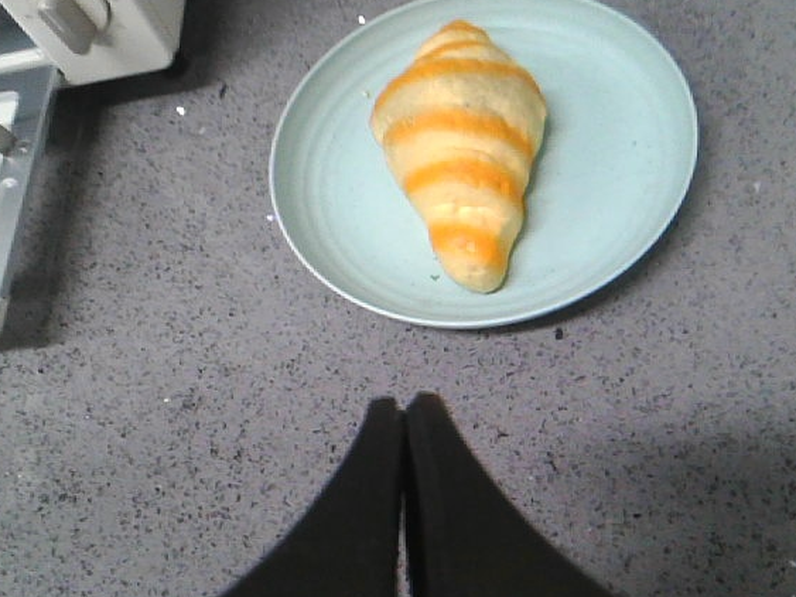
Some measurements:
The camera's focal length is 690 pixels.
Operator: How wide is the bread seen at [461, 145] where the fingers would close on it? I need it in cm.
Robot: 7.9
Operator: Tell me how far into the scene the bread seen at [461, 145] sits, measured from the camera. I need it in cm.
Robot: 30.7
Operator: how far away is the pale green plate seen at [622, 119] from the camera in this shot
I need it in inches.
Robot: 13.5
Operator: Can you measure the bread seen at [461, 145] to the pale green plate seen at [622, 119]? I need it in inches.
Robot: 3.6
